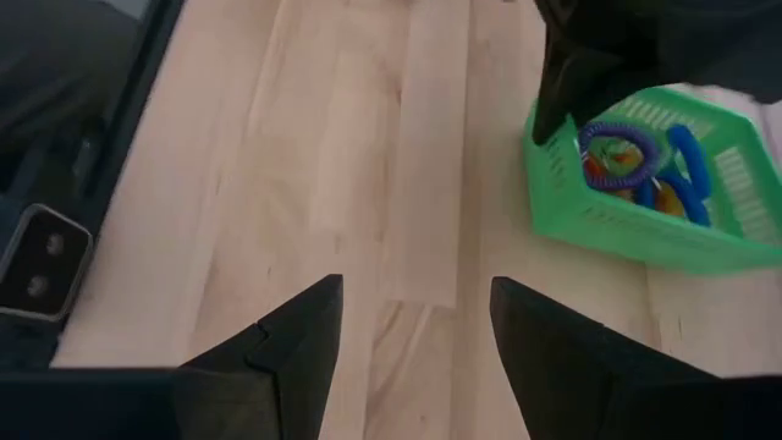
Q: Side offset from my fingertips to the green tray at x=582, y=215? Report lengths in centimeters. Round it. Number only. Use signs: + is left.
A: -10
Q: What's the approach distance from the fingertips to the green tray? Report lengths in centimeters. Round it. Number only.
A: 11
